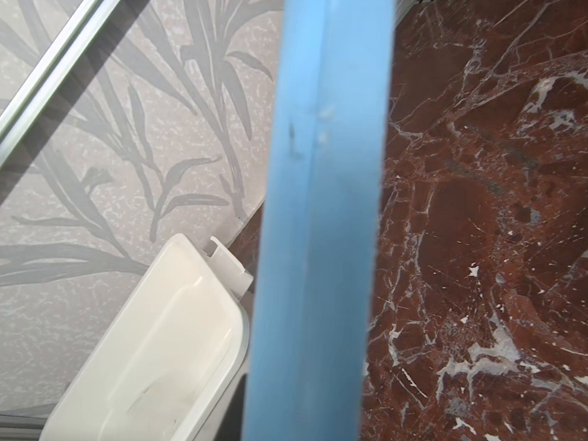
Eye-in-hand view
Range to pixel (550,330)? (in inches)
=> 10.0 inches
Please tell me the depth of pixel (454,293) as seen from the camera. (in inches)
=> 12.2 inches
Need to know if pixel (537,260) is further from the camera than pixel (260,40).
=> No
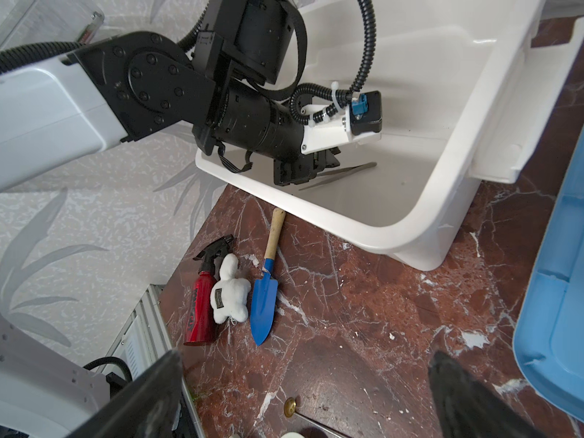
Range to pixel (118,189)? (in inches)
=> 21.6 inches
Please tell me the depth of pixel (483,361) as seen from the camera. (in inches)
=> 8.7 inches
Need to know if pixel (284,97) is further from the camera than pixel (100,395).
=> No
